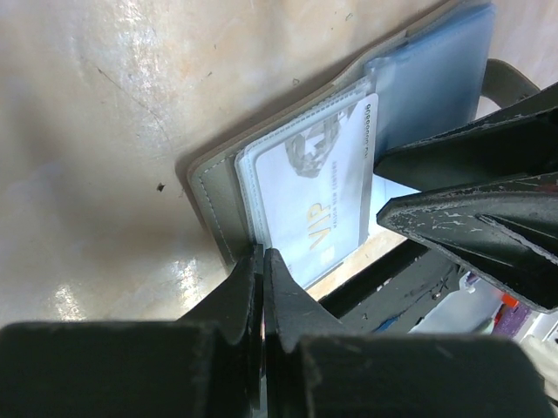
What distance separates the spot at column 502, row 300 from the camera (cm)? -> 75.8 cm
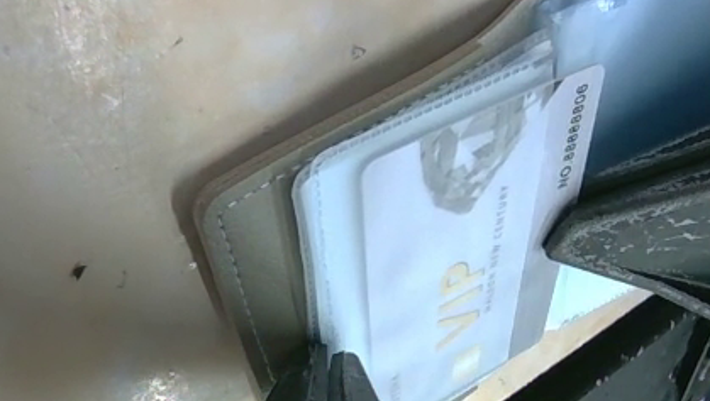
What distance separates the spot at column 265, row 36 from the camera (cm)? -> 10.9 cm
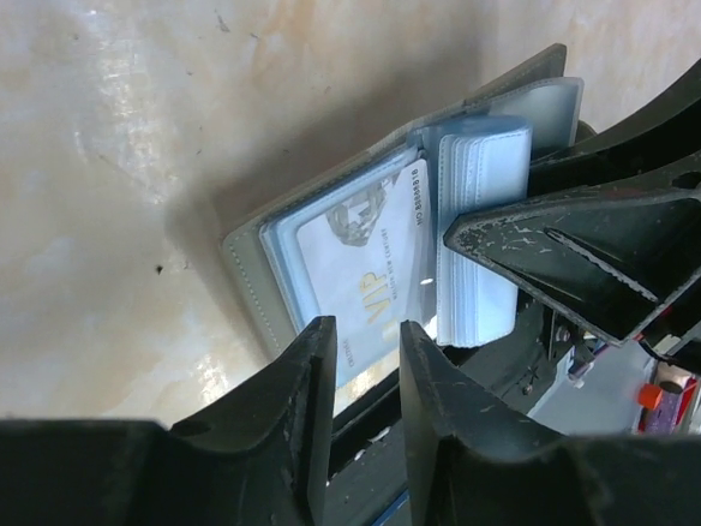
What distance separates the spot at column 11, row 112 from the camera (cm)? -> 12.6 cm
